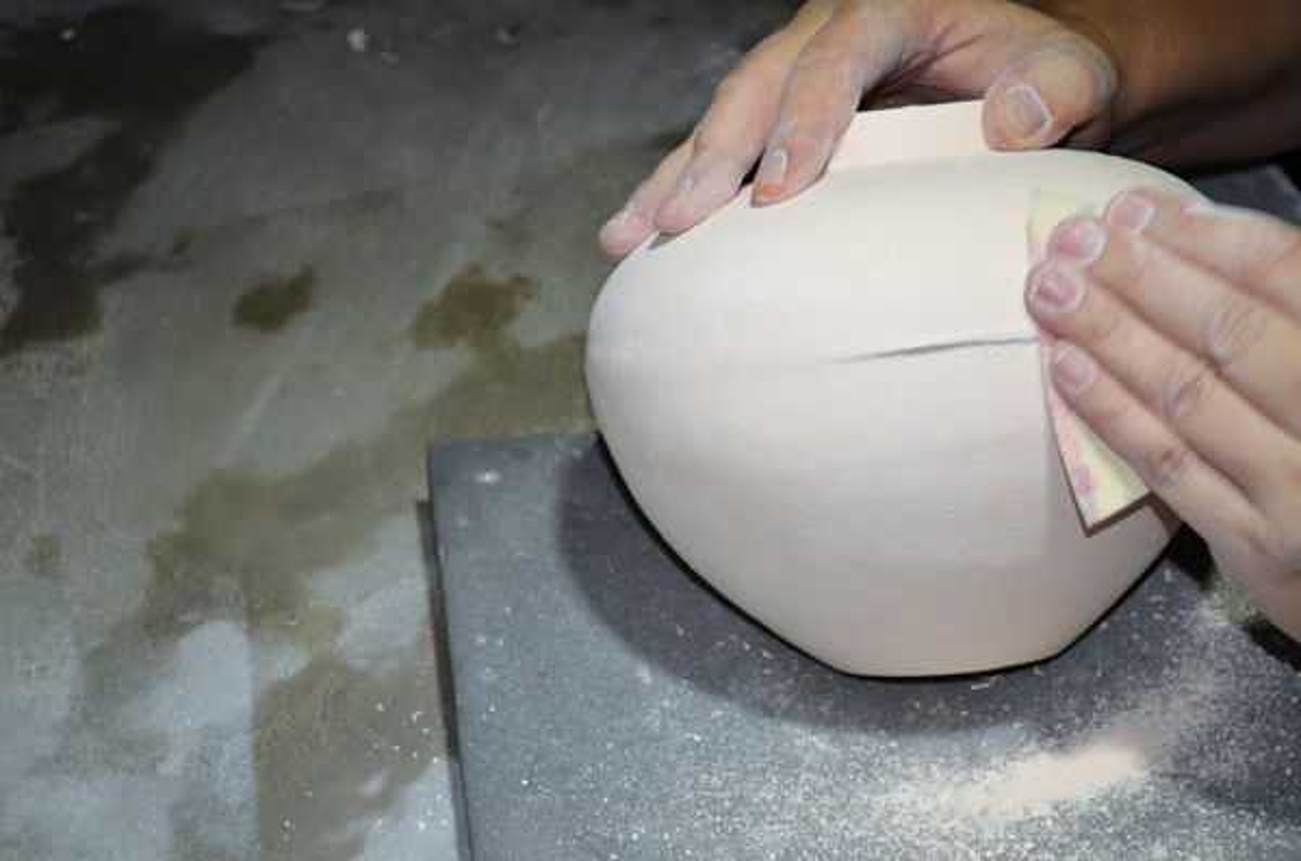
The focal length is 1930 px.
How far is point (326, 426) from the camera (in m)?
0.706
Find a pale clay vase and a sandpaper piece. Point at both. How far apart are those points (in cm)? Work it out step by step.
Pale clay vase: at (870, 406), depth: about 48.3 cm
Sandpaper piece: at (1070, 430), depth: about 48.0 cm
Gap in the image plane: about 5.0 cm
Depth gap = 48.3 - 48.0 = 0.3 cm
Total distance = sqrt(gap in the image plane^2 + depth gap^2) = sqrt(5.0^2 + 0.3^2) = 5.0 cm
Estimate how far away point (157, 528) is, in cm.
66.5
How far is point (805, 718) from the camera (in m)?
0.550
